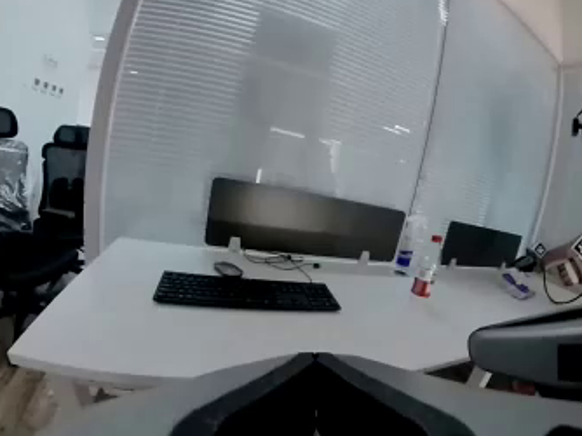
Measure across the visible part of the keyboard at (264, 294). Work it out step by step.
True size ≈ 43.5 cm
Opposite edges: (158, 286), (335, 300)
Size in the image = √((335 - 158)² + (300 - 286)²) = 178 px
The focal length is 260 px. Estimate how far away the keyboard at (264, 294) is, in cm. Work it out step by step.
Depth = focal length · true size / size in the image = 260 · 43.5 / 178 = 63.5 cm
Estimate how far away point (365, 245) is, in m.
1.092
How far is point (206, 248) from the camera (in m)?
0.883
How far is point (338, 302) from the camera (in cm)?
71.4
